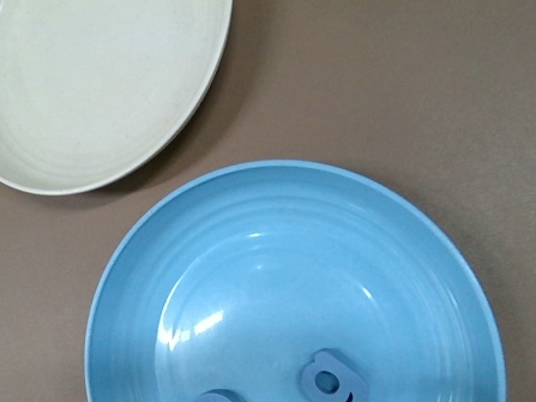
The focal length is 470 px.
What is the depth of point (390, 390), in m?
0.213
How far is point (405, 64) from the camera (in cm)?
22.0
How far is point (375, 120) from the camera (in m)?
0.224
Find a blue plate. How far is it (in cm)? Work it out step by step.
Pixel: (271, 269)
Opposite edges: (89, 400), (490, 311)
Size in the image = √((490 - 89)² + (400 - 311)²) = 411 px
True size ≈ 19.5 cm
Distance = focal length · true size / size in the image = 470 · 19.5 / 411 = 22.3 cm
